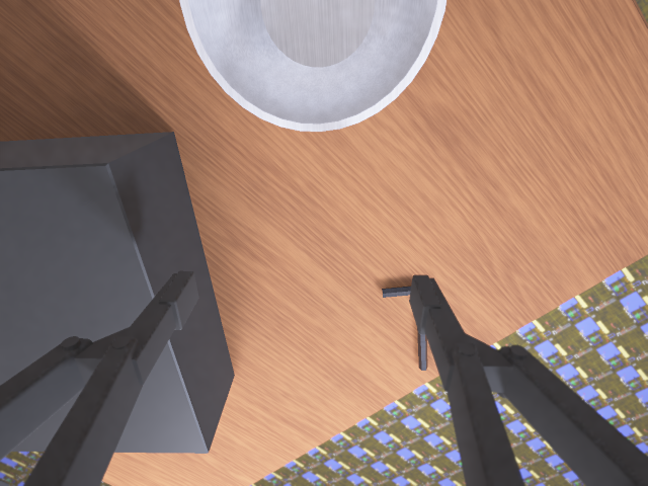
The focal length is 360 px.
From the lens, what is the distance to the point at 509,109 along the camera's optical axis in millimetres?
172

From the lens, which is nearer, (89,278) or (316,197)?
(89,278)

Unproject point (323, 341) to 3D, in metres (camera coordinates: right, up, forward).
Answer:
(0.000, -0.068, 0.247)

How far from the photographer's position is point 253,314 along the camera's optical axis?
0.783 feet

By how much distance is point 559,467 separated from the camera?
5.259 feet

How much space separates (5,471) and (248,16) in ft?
8.66

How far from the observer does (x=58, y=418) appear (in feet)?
0.67

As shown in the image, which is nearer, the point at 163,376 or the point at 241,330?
the point at 163,376

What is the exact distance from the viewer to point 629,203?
19.1 centimetres

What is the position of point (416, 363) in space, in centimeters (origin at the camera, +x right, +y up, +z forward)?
(6.5, -8.5, 25.2)

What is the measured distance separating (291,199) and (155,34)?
99 millimetres

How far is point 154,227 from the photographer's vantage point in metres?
0.16

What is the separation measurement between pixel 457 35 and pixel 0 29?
0.21 m

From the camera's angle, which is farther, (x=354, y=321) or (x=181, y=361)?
(x=354, y=321)

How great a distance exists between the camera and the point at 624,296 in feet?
3.83

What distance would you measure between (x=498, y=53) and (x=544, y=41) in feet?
0.06

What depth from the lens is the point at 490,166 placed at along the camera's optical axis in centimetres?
18.5

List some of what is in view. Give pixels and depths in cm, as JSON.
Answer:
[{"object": "hex key", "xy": [421, 338], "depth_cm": 23.5}, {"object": "box", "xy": [103, 270], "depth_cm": 15.5}]
